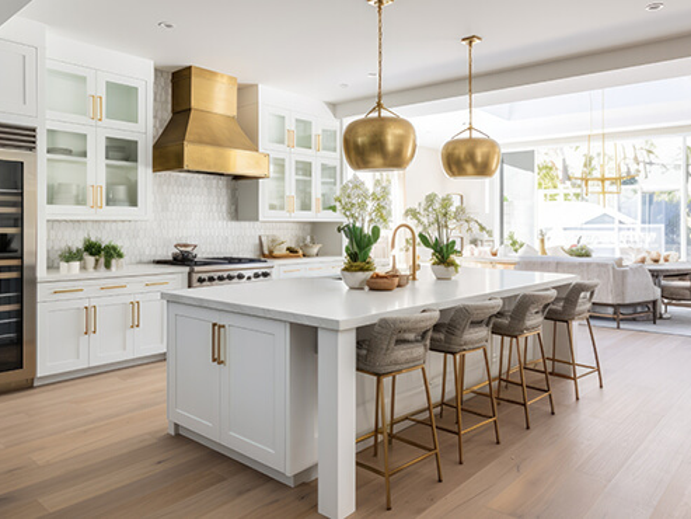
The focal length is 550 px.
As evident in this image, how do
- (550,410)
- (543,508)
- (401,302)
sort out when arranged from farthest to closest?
(550,410)
(401,302)
(543,508)

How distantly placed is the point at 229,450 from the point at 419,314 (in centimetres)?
135

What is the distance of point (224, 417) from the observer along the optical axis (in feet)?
9.77

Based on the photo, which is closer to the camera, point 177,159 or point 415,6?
point 415,6

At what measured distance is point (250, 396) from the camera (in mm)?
2807

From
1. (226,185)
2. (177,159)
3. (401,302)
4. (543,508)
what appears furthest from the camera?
(226,185)

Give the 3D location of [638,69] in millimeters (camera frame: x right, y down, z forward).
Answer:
(2636, -1709, 4906)

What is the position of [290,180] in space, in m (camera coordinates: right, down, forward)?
(-0.65, -0.95, 6.57)

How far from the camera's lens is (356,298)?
3125mm

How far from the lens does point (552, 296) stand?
141 inches

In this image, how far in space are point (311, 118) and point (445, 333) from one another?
173 inches

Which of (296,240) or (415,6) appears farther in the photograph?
(296,240)

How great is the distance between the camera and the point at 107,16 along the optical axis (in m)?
4.23

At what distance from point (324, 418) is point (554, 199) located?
10.6m

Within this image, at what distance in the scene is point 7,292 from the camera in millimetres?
4191

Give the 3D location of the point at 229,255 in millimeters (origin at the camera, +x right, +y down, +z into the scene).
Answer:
(-1386, -41, 6540)

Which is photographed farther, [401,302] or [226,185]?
[226,185]

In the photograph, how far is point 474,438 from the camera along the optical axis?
11.0 ft

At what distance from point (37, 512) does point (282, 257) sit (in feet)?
14.7

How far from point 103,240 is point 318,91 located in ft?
9.67

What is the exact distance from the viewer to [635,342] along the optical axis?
6100mm

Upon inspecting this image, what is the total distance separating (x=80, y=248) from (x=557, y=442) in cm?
432

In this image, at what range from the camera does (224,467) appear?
9.60 feet
